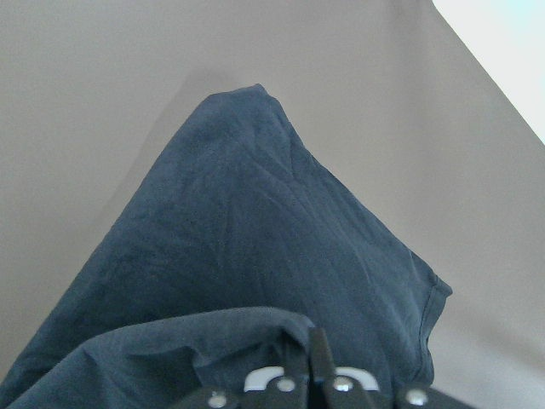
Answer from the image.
**Can you estimate how far the spot at pixel (437, 293) is from the spot at pixel (295, 47), in centimetres? Digits only.**
30.3

**Looking at this photo, what's the depth of the spot at pixel (437, 293), in centimetres? Digits only.**
43.3

**Report the depth value at the spot at pixel (321, 180). [centimetres] Digits only.**
36.4

**The spot at pixel (242, 60) vs the spot at pixel (355, 113): is the first one farther from the camera? (yes/no)**
No

